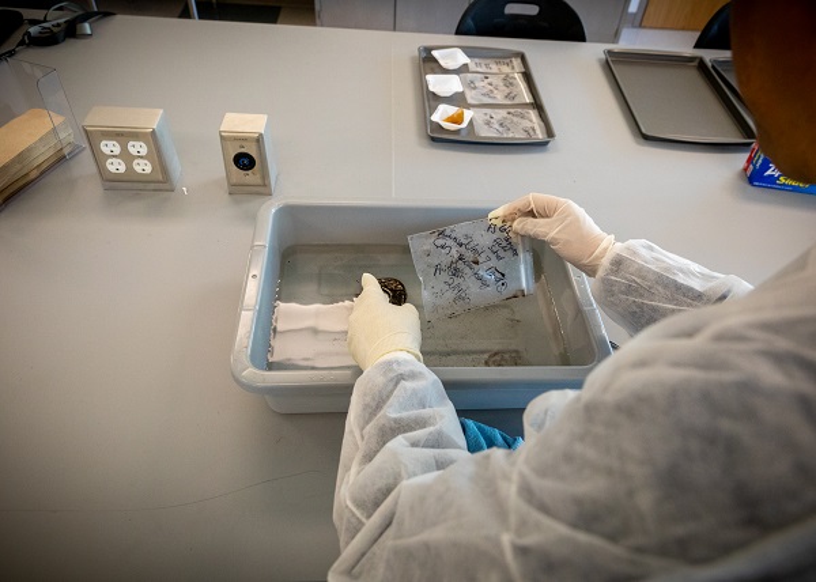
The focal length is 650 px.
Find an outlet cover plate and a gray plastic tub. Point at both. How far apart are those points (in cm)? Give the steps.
Outlet cover plate: at (132, 148), depth ≈ 97.6 cm
Gray plastic tub: at (449, 346), depth ≈ 87.1 cm
Offset across the image ≈ 54.7 cm
Depth offset = 97.6 − 87.1 = 10.5 cm
Total distance = √(offset across the image² + depth offset²) = √(54.7² + 10.5²) = 55.7 cm
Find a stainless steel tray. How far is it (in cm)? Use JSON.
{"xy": [679, 98], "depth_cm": 130.1}
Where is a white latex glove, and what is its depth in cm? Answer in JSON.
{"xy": [558, 229], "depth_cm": 85.0}
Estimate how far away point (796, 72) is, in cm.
47.1
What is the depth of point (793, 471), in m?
0.402
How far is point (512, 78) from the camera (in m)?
1.314
